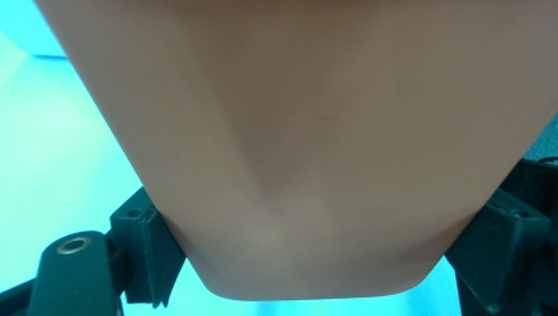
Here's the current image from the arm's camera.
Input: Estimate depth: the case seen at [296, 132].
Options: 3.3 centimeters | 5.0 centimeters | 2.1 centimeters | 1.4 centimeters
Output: 5.0 centimeters
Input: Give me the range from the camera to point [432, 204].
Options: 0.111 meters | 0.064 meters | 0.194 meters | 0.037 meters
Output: 0.064 meters
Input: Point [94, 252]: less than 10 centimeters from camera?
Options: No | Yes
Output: Yes
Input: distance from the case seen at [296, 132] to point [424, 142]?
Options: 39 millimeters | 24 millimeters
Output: 24 millimeters
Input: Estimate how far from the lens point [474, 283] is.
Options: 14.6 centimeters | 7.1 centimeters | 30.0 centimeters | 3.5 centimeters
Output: 7.1 centimeters
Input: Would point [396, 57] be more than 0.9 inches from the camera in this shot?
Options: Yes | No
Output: Yes
